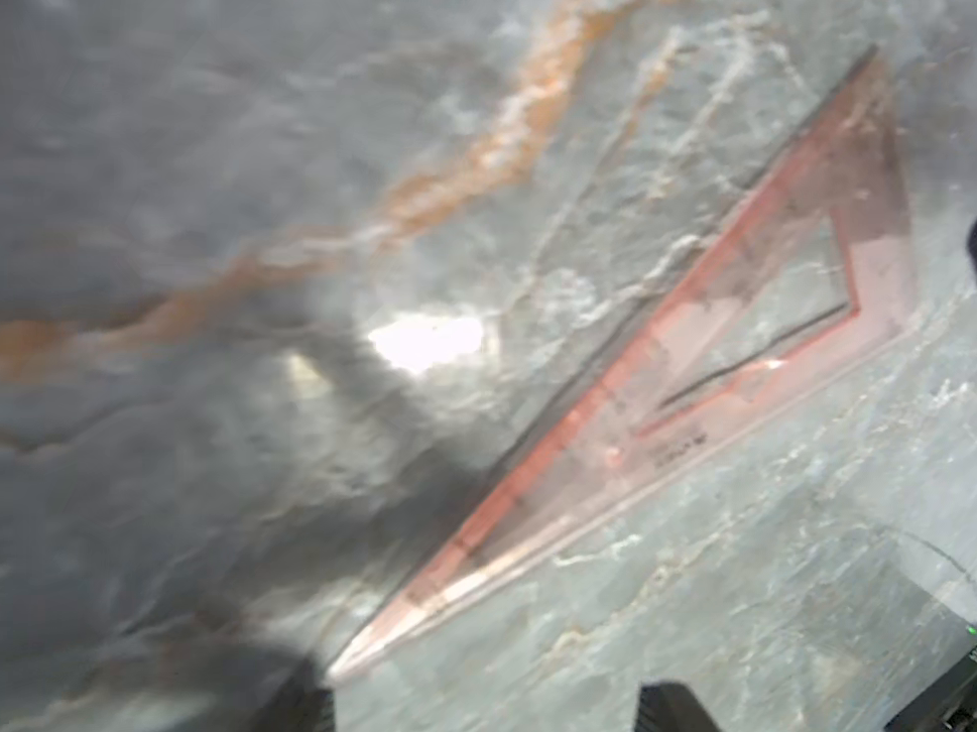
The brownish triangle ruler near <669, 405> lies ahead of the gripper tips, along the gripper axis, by 3.5 centimeters.
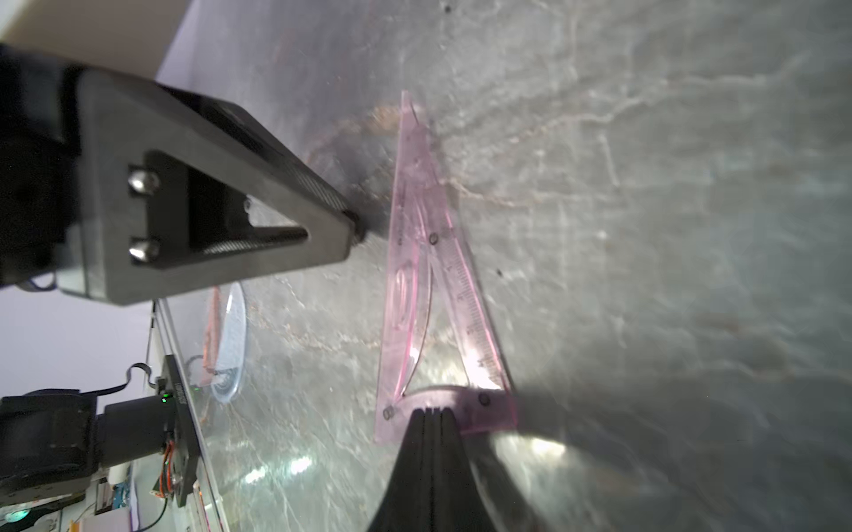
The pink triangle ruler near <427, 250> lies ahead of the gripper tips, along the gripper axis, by 4.1 centimeters.
